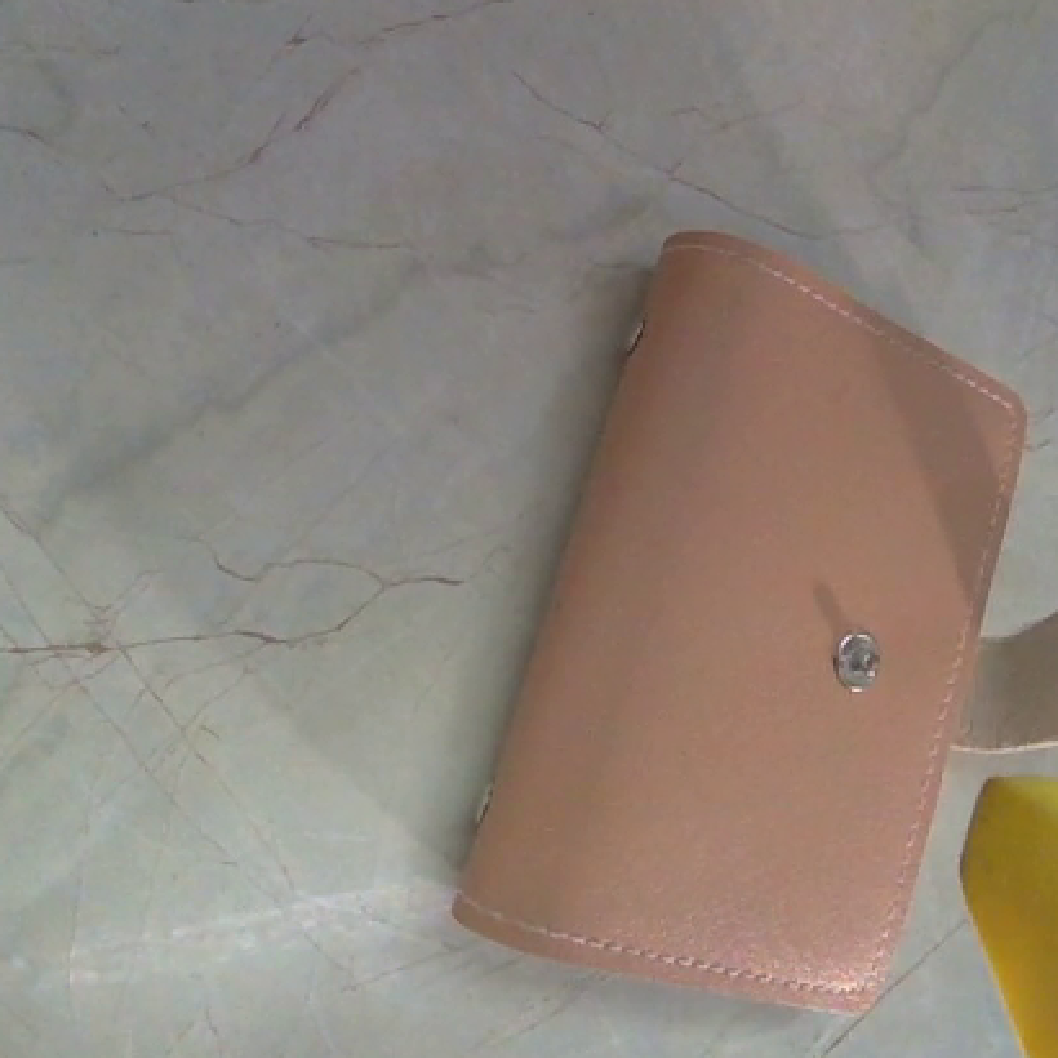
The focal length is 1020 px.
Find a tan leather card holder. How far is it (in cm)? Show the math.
Position in the image: (747, 690)
Endpoints: (660, 979), (858, 306)
Size in pixels = √((858 − 660)² + (979 − 306)²) = 702 px
Real size ≈ 10.3 cm
Depth = focal length × real size ÷ size in pixels = 1020 × 10.3 ÷ 702 = 15.0 cm
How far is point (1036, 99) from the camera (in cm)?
19.8
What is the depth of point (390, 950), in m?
0.147
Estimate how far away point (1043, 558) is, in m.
0.196
